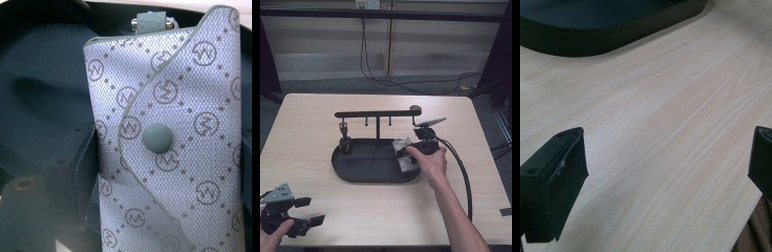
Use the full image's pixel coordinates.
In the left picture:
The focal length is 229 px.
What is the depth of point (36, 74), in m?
0.209
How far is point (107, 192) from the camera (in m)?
0.088
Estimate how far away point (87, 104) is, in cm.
17.8
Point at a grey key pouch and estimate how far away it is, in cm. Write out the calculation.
Pixel: (166, 142)
Edges: (96, 131), (239, 128)
Span in pixels = √((239 - 96)² + (131 - 128)²) = 143 px
Physical span ≈ 5.2 cm
Depth = focal length · physical span / span in pixels = 229 · 5.2 / 143 = 8.3 cm
